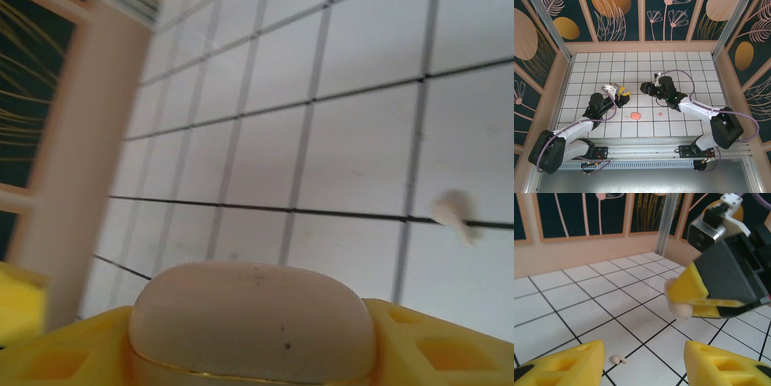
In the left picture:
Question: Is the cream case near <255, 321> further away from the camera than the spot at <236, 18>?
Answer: No.

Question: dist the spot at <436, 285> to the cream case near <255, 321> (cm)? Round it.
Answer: 19 cm.

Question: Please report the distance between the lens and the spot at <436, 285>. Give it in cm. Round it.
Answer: 22 cm.

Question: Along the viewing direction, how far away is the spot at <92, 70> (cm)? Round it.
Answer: 66 cm.

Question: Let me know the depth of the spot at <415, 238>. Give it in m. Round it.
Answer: 0.24 m.

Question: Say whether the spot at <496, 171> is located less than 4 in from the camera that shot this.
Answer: No.

